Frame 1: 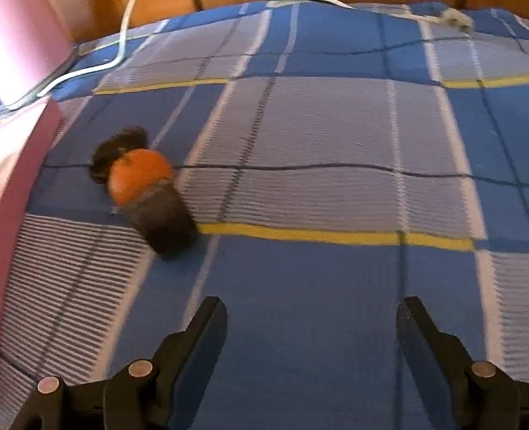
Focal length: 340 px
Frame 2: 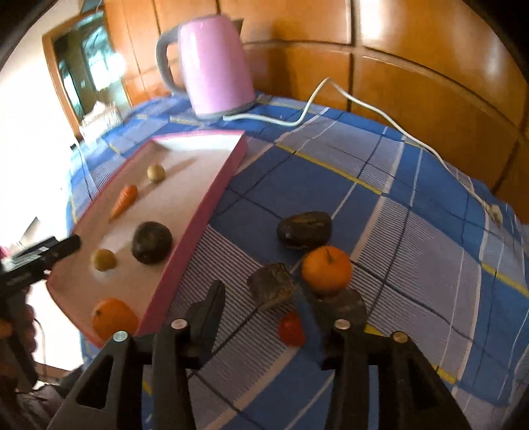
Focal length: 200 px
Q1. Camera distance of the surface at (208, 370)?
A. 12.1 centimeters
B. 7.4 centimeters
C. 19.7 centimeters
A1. A.

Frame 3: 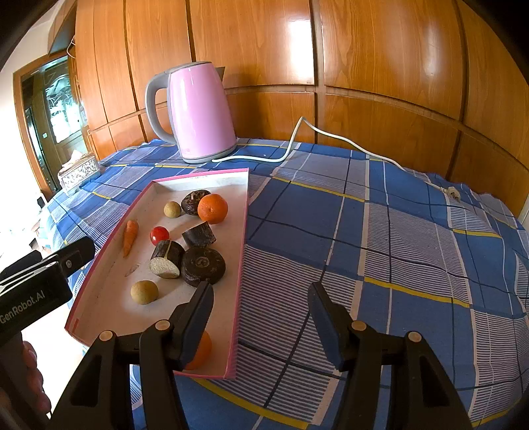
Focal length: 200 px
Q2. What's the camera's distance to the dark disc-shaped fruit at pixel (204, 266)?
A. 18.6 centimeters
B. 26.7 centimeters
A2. A.

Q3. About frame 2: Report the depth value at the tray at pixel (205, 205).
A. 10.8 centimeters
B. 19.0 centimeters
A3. B.

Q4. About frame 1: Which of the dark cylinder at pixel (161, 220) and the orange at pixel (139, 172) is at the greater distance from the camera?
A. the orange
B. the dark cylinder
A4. A.

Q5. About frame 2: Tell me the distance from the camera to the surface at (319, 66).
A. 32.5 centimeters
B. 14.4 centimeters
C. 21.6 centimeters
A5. A.

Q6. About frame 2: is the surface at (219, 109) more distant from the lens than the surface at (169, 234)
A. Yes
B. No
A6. A.

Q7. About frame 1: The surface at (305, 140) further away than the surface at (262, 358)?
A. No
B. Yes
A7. B.

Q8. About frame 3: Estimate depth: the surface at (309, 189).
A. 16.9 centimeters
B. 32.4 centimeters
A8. B.

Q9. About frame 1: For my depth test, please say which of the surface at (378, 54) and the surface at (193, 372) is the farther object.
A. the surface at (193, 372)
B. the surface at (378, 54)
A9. B.

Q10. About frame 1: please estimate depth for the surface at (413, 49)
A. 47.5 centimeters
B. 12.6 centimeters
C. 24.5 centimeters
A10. C.

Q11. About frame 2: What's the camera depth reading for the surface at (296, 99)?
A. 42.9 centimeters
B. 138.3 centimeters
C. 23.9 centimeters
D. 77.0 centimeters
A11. A.

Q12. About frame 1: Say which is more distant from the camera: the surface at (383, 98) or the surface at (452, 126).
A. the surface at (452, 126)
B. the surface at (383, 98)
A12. B.

